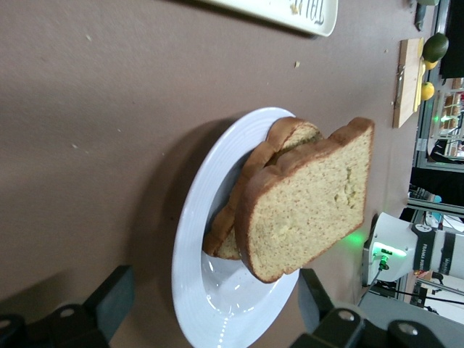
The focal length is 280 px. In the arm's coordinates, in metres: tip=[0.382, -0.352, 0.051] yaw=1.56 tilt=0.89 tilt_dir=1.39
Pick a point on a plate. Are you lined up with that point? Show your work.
Plate: pixel (226, 308)
Where the gripper would land, going straight down: (186, 268)
Error right in the picture ~ 0.052 m
Error up in the picture ~ -0.067 m
Picture right, in the arm's axes = (cos(yaw), sin(yaw)) = (cos(1.56), sin(1.56)) = (0.011, 1.000)
Picture up, in the arm's axes = (-sin(yaw), cos(yaw)) = (-1.000, 0.011)
Move = error right * picture right + error up * picture up = 0.052 * (0.011, 1.000) + (-0.067) * (-1.000, 0.011) = (0.068, 0.051) m
New position = tip + move = (0.382, -0.352) + (0.068, 0.051) = (0.450, -0.301) m
Length of the move = sqrt(0.068**2 + 0.051**2) = 0.085 m
Lined up (within 0.02 m)? 0.085 >= 0.02, so no
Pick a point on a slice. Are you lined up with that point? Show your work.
Slice: pixel (303, 202)
Where the gripper would land, going straight down: (186, 268)
Error right in the picture ~ 0.088 m
Error up in the picture ~ 0.029 m
Picture right, in the arm's axes = (cos(yaw), sin(yaw)) = (cos(1.56), sin(1.56)) = (0.011, 1.000)
Picture up, in the arm's axes = (-sin(yaw), cos(yaw)) = (-1.000, 0.011)
Move = error right * picture right + error up * picture up = 0.088 * (0.011, 1.000) + 0.029 * (-1.000, 0.011) = (-0.028, 0.088) m
New position = tip + move = (0.382, -0.352) + (-0.028, 0.088) = (0.354, -0.264) m
Length of the move = sqrt((-0.028)**2 + 0.088**2) = 0.092 m
Lined up (within 0.02 m)? 0.092 >= 0.02, so no
